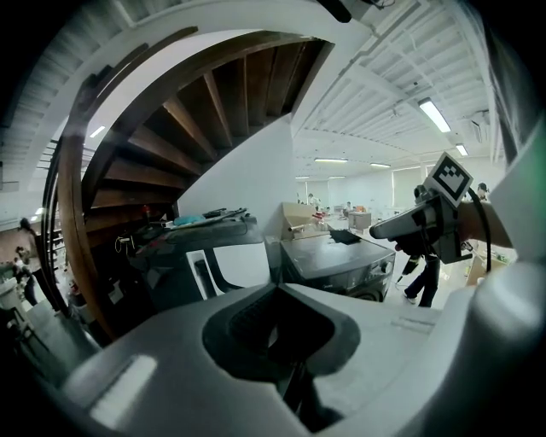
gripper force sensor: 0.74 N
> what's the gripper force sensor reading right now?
it's reading 0.74 N.
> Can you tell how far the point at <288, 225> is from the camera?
1.49 meters.
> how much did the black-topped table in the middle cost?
i can't tell its price from a photo.
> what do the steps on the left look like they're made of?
dark brown wood
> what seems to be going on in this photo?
someone holding up a handheld gripper device
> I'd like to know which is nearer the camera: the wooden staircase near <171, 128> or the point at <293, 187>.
The wooden staircase near <171, 128>.
